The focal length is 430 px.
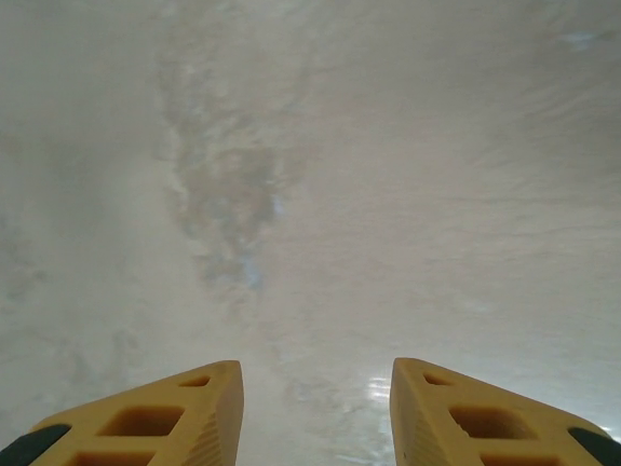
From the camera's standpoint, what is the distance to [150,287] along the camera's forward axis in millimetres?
287

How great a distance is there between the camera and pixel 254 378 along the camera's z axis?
24.2cm

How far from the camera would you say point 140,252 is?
0.940 feet

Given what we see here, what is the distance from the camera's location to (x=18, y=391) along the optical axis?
46.7cm

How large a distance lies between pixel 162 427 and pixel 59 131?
320 mm

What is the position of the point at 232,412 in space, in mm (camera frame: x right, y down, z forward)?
(-16, 37, 87)

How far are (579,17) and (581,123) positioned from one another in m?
0.032

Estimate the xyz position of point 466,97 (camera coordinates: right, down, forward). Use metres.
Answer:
(0.056, -0.049, 0.151)

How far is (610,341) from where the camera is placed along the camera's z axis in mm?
138

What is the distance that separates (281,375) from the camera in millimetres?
229

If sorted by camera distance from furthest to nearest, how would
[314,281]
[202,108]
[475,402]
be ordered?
[202,108], [314,281], [475,402]

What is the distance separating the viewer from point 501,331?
159mm

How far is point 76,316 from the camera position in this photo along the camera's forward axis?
14.10 inches

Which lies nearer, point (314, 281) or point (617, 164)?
point (617, 164)

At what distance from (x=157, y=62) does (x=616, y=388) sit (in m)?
0.265

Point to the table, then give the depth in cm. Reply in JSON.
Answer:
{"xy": [404, 132], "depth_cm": 16.7}

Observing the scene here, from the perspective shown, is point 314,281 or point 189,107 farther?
point 189,107

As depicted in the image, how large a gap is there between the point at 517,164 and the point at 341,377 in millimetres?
125
